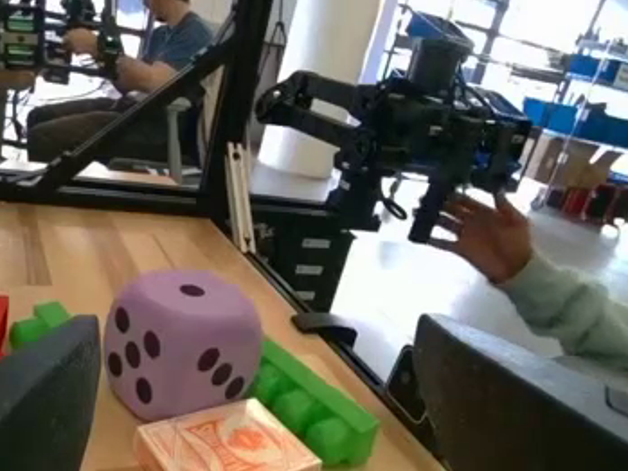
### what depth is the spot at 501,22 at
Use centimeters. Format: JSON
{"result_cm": 534.5}

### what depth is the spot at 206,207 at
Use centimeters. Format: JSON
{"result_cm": 77.3}

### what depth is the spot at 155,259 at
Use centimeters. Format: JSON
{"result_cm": 60.6}

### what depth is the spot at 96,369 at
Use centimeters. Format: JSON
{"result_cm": 9.8}

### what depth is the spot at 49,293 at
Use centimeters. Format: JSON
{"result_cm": 47.4}

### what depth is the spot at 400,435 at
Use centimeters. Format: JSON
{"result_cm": 43.5}

